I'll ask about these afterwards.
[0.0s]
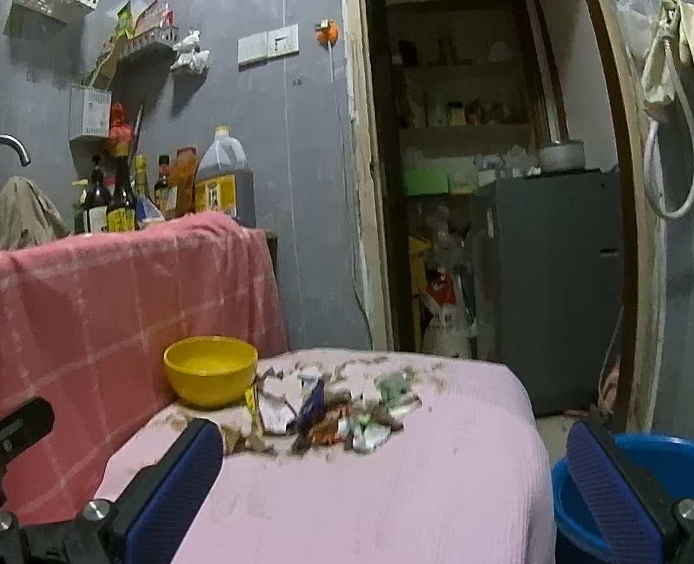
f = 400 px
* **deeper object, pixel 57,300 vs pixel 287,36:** pixel 287,36
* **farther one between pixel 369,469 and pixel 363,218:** pixel 363,218
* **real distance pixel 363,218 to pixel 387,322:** 0.26 m
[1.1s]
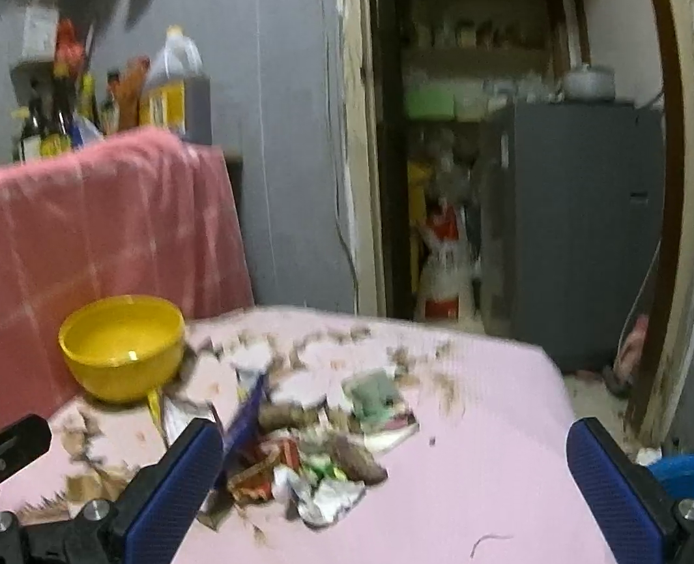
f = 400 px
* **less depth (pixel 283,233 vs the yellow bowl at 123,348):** the yellow bowl at 123,348
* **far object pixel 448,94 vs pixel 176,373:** pixel 448,94
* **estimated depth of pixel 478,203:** 1.55 m
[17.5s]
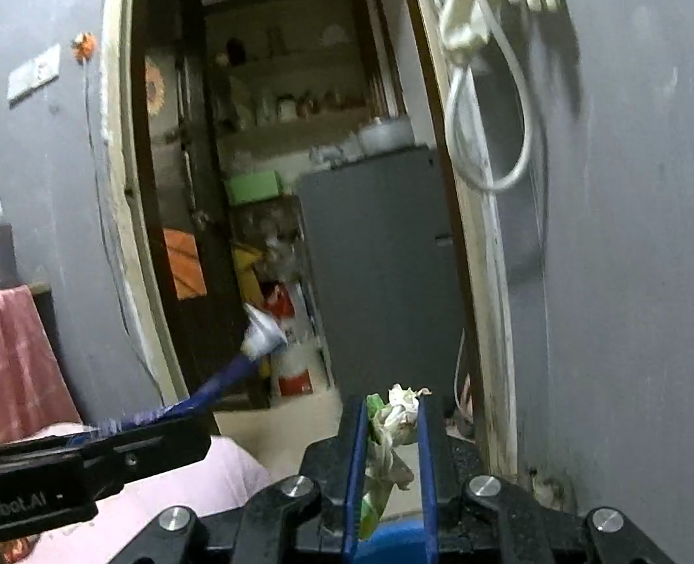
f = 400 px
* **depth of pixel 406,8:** 1.35 m
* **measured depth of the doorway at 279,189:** 1.88 m
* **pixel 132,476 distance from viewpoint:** 0.11 m
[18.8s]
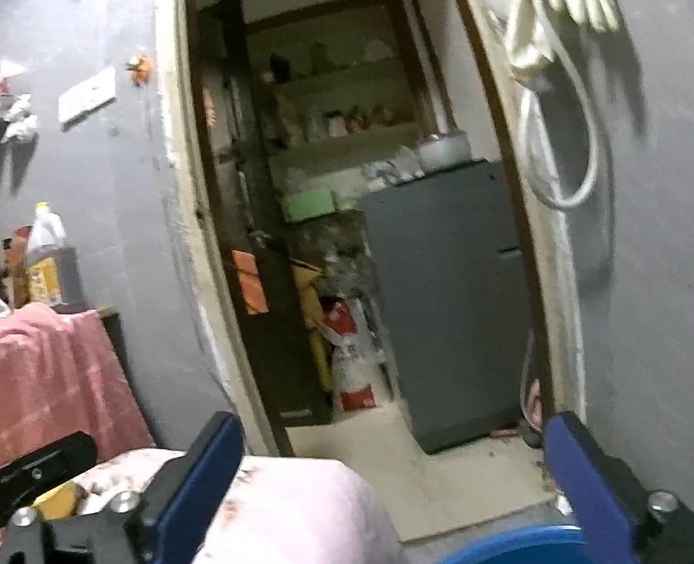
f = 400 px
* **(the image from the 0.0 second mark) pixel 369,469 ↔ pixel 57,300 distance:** 0.37 m
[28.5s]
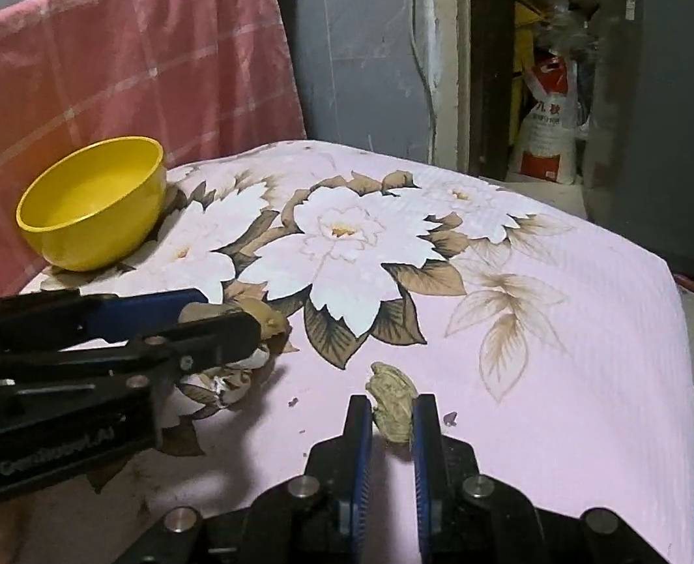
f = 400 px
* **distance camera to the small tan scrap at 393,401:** 0.12 m
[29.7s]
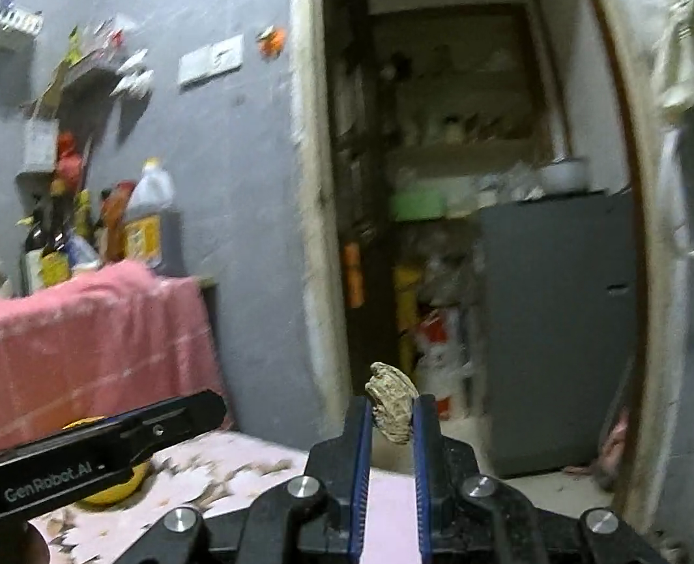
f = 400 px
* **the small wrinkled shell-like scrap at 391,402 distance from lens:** 0.12 m
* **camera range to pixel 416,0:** 1.77 m
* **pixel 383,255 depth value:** 1.59 m
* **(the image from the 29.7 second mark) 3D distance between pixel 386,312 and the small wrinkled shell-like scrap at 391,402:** 1.49 m
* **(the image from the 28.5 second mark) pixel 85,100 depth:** 0.30 m
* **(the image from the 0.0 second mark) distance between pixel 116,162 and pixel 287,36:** 0.53 m
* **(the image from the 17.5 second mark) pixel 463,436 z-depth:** 1.14 m
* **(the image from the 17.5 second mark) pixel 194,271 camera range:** 1.54 m
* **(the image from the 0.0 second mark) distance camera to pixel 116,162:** 0.85 m
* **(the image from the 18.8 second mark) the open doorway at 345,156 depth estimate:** 2.06 m
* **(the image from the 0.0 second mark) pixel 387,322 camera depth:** 0.98 m
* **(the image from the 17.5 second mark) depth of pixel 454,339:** 1.19 m
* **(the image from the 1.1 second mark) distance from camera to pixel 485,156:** 1.32 m
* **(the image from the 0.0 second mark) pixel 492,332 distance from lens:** 1.41 m
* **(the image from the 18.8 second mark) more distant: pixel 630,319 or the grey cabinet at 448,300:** the grey cabinet at 448,300
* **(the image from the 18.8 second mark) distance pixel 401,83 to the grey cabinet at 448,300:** 1.38 m
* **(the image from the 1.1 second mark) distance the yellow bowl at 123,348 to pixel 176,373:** 0.08 m
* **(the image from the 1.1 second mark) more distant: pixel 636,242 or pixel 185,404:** pixel 636,242
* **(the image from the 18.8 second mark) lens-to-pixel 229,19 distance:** 1.52 m
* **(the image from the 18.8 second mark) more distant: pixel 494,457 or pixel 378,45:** pixel 378,45
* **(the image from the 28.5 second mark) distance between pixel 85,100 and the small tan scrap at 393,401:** 0.39 m
